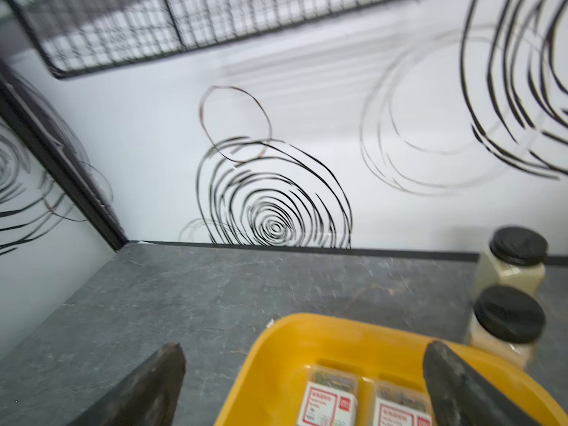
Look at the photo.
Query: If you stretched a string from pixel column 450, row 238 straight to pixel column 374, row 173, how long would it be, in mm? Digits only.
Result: 158
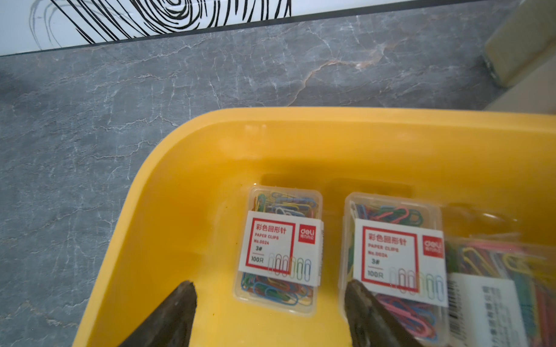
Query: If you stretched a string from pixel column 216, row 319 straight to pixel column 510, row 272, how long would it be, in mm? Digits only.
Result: 169
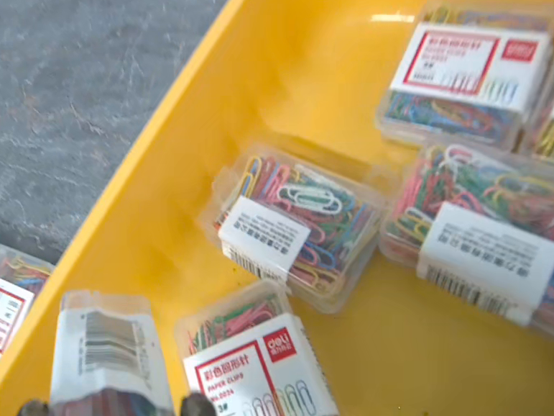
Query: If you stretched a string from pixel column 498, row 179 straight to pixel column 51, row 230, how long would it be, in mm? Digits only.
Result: 231
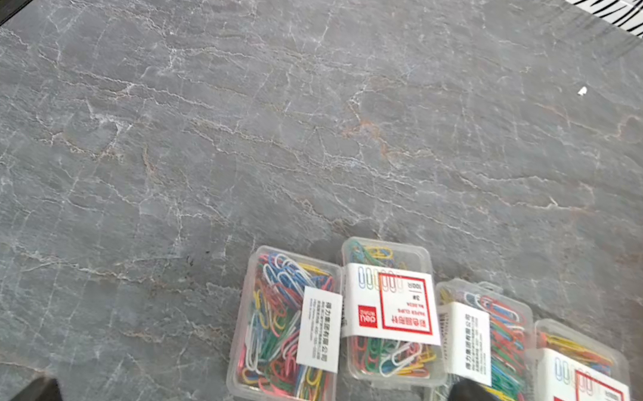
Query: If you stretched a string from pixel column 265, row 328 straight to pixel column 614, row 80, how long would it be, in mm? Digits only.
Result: 418
